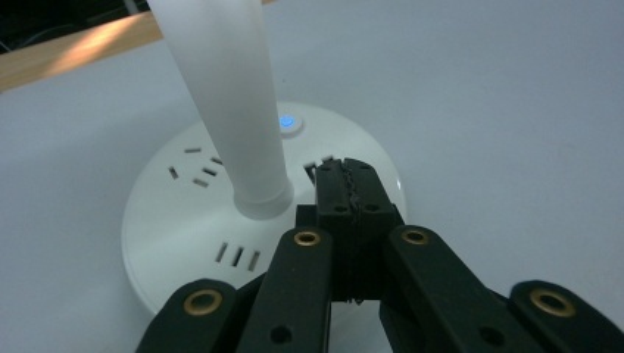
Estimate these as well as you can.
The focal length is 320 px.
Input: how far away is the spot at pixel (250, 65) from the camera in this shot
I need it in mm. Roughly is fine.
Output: 73
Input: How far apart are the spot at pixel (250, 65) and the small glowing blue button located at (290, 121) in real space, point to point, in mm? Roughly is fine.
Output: 75
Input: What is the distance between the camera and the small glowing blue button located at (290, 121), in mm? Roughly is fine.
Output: 149
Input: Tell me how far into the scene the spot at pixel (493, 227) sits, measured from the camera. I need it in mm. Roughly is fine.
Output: 148
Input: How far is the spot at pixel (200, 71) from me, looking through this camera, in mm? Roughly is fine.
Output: 70
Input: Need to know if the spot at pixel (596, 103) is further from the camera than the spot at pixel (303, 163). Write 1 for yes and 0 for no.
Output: 1
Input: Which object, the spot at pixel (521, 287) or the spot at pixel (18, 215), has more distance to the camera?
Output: spot at pixel (18, 215)
